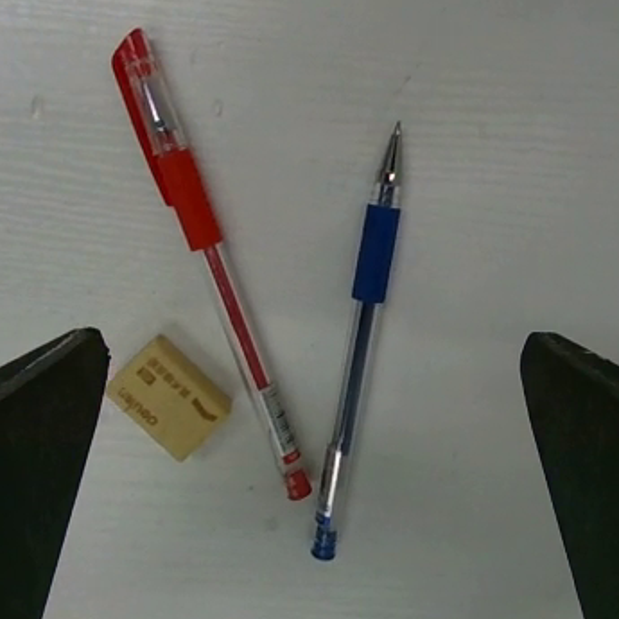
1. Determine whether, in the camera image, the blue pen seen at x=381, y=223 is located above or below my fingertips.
Above.
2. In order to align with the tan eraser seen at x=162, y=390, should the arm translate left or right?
Left.
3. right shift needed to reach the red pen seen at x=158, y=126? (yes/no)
No.
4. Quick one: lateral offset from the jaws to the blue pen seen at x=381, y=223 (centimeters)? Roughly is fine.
Right 2 cm.
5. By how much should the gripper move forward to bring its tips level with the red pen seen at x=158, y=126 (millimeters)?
Roughly 78 mm.
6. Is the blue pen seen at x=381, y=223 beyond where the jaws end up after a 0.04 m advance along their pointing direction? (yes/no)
Yes.
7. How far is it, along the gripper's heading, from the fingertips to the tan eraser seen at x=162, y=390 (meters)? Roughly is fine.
Roughly 0.02 m.
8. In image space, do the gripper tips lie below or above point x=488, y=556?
Above.
